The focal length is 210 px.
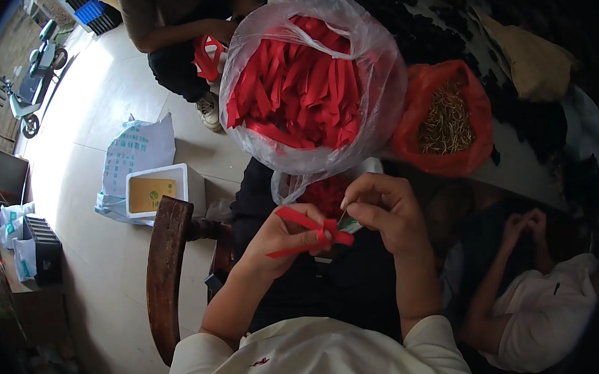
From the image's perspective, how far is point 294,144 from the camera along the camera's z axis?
0.340 m

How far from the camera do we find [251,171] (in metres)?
0.600

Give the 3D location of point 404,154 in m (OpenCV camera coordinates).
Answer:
(0.165, -0.050, 0.301)

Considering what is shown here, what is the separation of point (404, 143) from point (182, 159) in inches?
37.76

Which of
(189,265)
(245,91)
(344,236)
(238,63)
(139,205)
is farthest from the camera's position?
(189,265)

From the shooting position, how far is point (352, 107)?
291 millimetres

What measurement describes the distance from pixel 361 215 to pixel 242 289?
0.579ft

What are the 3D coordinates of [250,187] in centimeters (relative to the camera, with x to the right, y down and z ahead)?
(-12.9, 0.3, 55.0)

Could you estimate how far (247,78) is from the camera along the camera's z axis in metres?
0.308

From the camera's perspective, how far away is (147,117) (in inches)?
38.28

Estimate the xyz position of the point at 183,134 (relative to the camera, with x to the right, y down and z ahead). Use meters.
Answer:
(-0.594, -0.267, 0.957)

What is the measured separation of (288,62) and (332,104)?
107 mm

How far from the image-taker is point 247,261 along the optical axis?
23.2 cm

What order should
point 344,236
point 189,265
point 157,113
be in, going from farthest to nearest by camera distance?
1. point 157,113
2. point 189,265
3. point 344,236

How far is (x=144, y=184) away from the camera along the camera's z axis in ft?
2.426

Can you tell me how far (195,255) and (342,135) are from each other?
93.1cm

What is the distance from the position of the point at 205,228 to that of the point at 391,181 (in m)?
0.475

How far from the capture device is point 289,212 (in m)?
0.241

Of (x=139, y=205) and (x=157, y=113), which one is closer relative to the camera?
(x=139, y=205)

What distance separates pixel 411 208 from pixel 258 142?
241 mm

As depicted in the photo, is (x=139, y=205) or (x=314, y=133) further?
(x=139, y=205)

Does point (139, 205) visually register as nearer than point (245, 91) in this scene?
No

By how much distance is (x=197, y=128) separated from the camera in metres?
0.949
